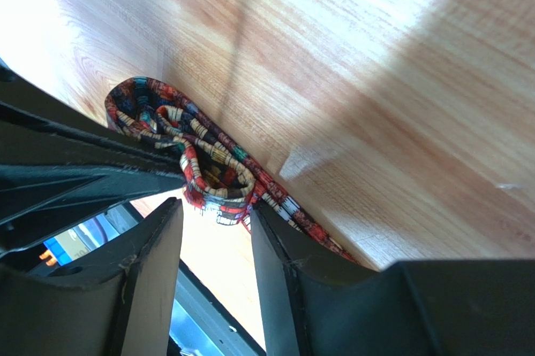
* **gripper advance to level with the fabric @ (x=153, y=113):** 3 centimetres.
* **the fabric side relative to gripper (left/right):** Left.
